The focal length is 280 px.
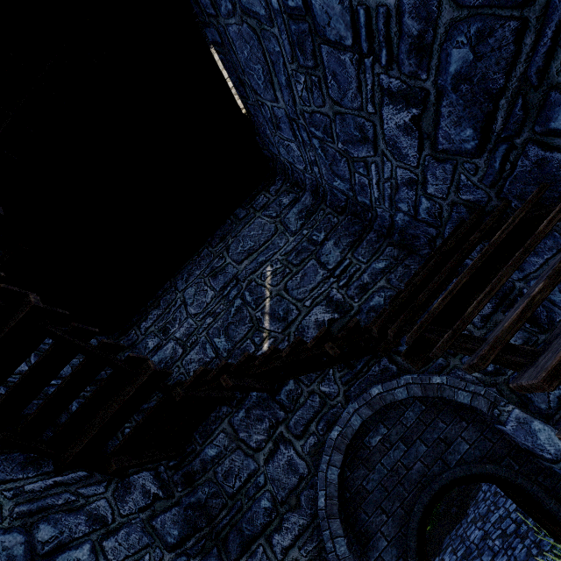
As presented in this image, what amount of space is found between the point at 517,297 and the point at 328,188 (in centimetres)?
380

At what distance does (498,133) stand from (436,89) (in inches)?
27.0

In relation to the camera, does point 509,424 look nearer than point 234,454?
Yes

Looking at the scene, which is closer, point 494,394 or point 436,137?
point 436,137

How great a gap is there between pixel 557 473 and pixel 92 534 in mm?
6020

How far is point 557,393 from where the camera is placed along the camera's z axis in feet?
12.6

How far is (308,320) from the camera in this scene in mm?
5473

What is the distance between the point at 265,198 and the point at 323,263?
97.9 inches

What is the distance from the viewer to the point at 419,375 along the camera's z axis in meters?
4.44

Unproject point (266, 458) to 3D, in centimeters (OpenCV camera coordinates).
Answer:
(-23, 304, 479)

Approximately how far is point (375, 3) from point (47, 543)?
6170 mm

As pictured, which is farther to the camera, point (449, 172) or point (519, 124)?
point (449, 172)

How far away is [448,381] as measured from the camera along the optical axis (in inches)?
167

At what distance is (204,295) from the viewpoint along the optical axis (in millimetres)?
6570

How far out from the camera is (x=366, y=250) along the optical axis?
5605mm

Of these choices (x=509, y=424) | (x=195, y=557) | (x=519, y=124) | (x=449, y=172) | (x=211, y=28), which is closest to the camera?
(x=519, y=124)

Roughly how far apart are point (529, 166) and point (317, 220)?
400 centimetres

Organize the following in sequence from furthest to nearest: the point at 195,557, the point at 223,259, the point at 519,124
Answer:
the point at 223,259 > the point at 195,557 > the point at 519,124

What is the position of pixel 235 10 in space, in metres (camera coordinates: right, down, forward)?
(-0.60, -3.61, 3.75)

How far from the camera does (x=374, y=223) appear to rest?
5.51 meters

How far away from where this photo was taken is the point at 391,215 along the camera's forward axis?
16.3ft

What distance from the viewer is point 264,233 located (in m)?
6.66

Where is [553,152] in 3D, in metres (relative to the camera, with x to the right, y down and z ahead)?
(2.26, -1.06, 2.32)
